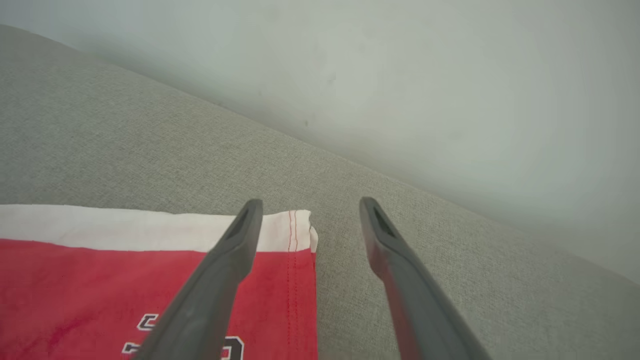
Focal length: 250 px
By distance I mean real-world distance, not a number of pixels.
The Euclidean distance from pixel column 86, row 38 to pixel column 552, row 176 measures 873 millimetres.
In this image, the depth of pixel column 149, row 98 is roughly 263 millimetres.
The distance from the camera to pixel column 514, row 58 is 252 millimetres.
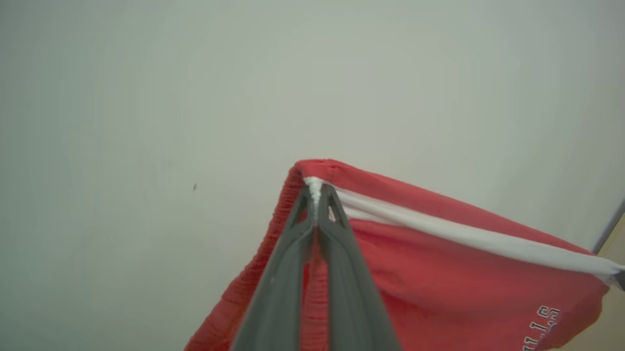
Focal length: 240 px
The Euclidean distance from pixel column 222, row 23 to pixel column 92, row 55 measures 154 millimetres.
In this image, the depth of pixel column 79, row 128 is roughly 264 millimetres.
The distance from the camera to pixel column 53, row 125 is 253 millimetres.
